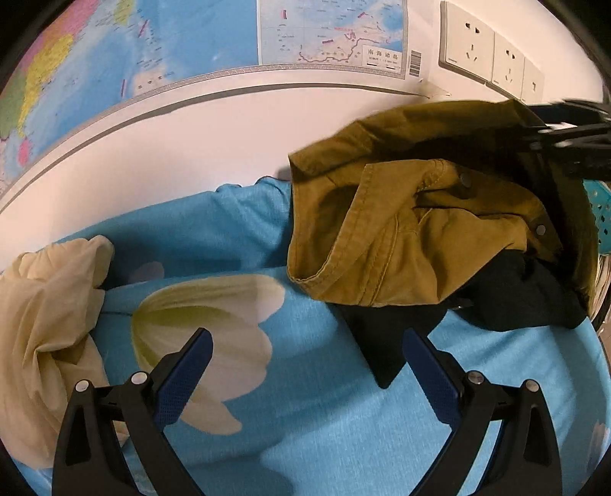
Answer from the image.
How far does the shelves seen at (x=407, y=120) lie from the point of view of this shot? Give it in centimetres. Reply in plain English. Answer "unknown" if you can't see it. unknown
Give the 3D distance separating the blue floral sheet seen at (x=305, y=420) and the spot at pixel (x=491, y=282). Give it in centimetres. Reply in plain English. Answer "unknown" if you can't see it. Approximately 15.8cm.
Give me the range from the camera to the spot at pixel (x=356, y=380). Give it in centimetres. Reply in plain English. Estimated at 13.2cm.
